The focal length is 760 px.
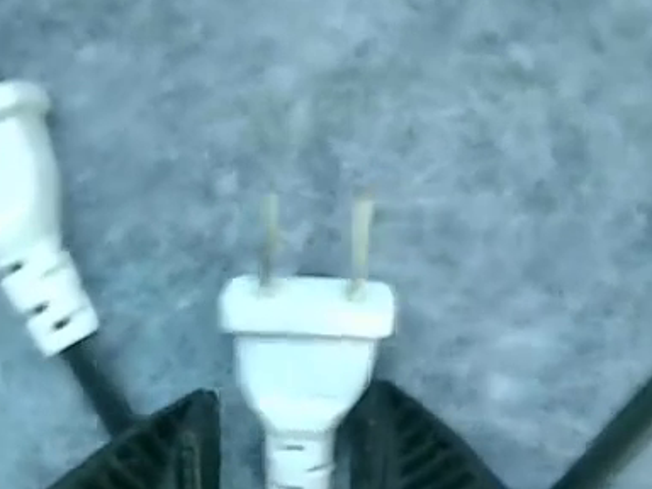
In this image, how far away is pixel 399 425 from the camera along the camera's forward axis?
0.379ft

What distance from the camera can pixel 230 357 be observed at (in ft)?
0.461

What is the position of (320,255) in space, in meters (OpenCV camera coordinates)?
(-0.001, 0.002, 0.137)

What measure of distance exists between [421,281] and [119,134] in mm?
60

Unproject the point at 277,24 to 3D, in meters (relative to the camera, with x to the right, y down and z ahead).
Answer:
(-0.008, -0.037, 0.132)

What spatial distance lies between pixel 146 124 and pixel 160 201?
0.045 ft

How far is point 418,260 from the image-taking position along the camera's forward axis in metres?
0.136

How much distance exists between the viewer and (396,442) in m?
0.112

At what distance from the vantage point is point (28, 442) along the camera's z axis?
0.146 meters

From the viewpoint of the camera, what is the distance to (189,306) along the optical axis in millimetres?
140

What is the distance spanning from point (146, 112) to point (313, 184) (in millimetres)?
32

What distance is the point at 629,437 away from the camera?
13.5 centimetres

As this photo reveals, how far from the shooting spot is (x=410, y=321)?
5.44 inches

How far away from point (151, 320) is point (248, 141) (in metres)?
0.038
